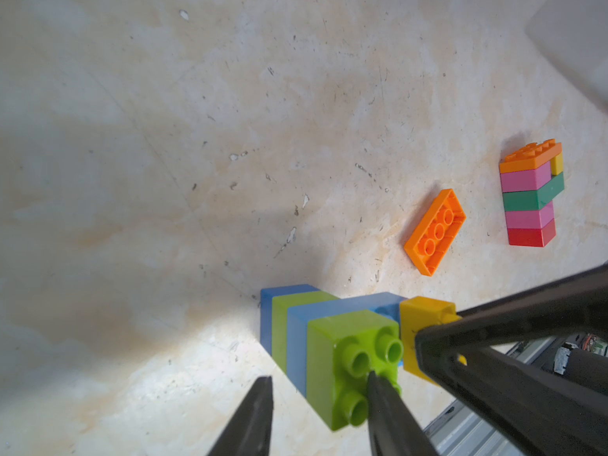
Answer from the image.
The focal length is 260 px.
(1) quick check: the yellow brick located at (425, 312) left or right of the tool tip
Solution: right
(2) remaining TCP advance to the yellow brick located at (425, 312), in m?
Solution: 0.022 m
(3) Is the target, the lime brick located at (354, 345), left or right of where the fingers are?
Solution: right
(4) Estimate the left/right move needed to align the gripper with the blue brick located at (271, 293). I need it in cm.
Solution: left: 2.2 cm
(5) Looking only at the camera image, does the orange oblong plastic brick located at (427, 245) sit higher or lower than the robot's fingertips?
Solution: higher
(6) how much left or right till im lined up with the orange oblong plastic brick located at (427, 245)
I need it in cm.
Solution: right: 9.2 cm
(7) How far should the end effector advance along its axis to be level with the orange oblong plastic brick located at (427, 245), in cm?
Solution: 12.3 cm
